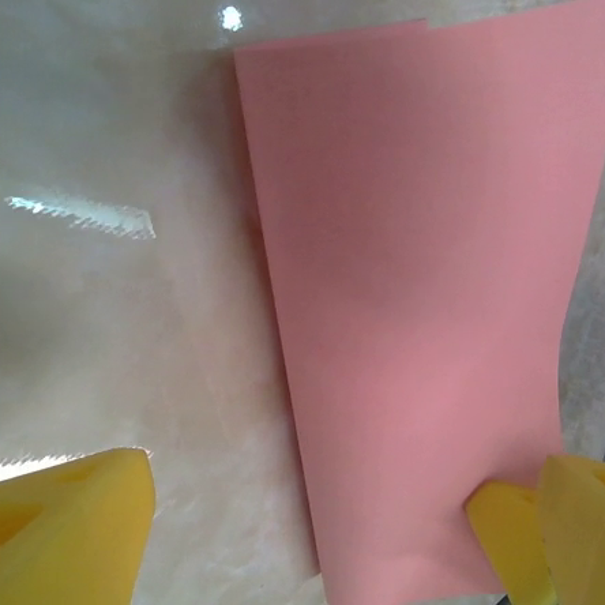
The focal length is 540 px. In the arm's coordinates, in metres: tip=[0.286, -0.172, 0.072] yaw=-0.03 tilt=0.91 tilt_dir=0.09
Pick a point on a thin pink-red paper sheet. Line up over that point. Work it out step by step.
Thin pink-red paper sheet: pixel (429, 161)
Going straight down, the gripper lands at: (148, 370)
Gap right in the image ≈ 0.054 m
Gap up in the image ≈ 0.047 m
Image right, in the arm's axes = (cos(yaw), sin(yaw)) = (cos(-0.03), sin(-0.03)) = (1.000, -0.030)
Image up, in the arm's axes = (-sin(yaw), cos(yaw)) = (0.030, 1.000)
Move = gap right × image right + gap up × image up = 0.054 × (1.000, -0.030) + 0.047 × (0.030, 1.000) = (0.055, 0.045) m
Target = tip + move = (0.286, -0.172) + (0.055, 0.045) = (0.341, -0.127) m
Length of the move = √(0.055² + 0.045²) = 0.071 m
Lined up already (within 0.02 m)? 0.071 ≥ 0.02, so no
